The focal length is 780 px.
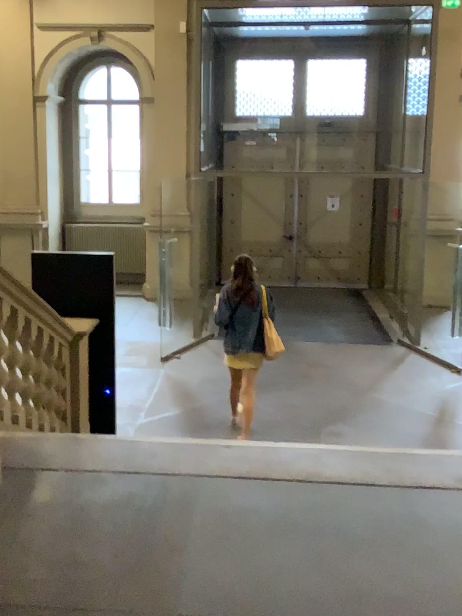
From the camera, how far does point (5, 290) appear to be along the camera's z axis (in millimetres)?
4413

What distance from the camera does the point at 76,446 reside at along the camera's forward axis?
3748 mm

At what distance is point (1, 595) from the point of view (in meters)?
2.56

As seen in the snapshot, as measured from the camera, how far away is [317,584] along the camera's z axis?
2.69 metres

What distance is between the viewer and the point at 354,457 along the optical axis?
367cm

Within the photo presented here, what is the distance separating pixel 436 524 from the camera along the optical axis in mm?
3114

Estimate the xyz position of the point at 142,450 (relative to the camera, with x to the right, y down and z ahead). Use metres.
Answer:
(-0.42, 0.67, 3.73)

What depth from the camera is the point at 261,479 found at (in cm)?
346

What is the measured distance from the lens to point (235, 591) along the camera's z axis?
263 centimetres

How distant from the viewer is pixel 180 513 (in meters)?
3.14
